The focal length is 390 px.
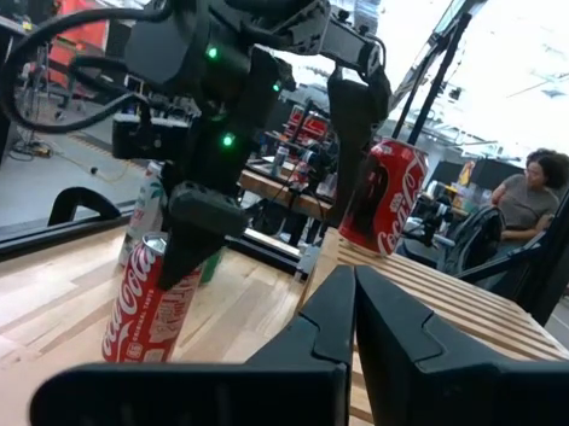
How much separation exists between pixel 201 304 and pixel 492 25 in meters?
5.038

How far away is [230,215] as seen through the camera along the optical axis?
0.298 m

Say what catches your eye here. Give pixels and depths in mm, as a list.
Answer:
- table (243, 321): 551 mm

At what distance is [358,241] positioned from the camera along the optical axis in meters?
0.466

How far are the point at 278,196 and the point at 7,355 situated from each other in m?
1.559

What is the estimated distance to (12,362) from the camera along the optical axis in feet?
1.155

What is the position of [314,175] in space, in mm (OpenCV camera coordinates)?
(163, -197, 2059)

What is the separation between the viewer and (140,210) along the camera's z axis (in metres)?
0.545

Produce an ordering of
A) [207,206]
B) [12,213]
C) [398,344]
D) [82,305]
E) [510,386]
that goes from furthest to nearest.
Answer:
1. [12,213]
2. [82,305]
3. [207,206]
4. [398,344]
5. [510,386]

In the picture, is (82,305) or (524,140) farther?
(524,140)

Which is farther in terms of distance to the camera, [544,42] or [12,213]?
[544,42]

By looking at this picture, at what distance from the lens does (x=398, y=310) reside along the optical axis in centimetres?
7.4

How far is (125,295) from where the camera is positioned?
36.3cm

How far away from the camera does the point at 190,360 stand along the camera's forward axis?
432 millimetres

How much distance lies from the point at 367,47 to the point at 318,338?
0.450m

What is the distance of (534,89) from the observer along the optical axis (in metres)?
4.518

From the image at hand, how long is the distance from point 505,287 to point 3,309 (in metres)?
0.808

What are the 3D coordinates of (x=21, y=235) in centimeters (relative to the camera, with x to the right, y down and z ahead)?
(-33.3, 2.9, 52.5)
